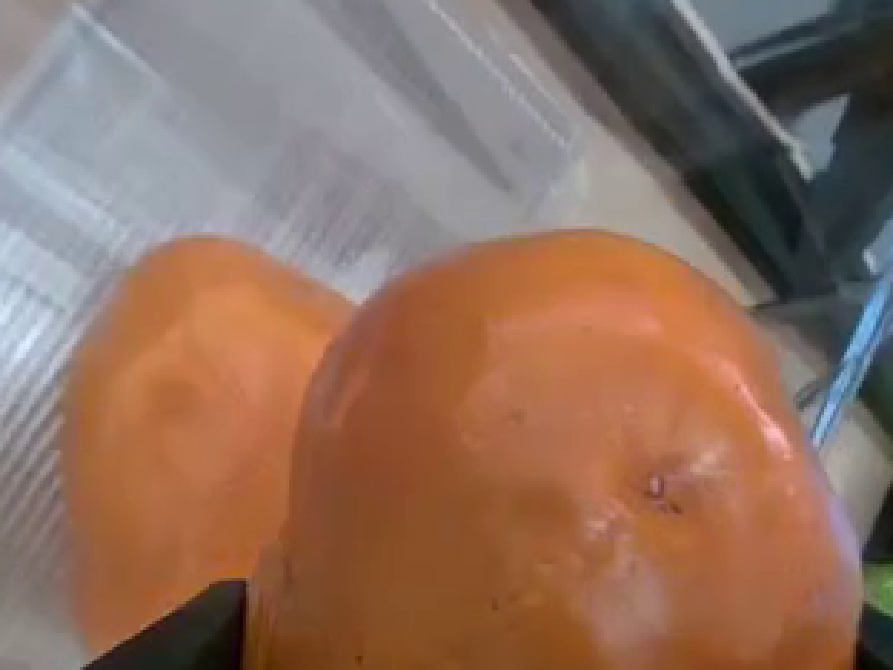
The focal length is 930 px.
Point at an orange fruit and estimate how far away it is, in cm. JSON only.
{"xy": [556, 602], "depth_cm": 7.5}
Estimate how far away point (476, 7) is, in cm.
24.2
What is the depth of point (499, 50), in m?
0.25
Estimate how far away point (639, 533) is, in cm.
7.7
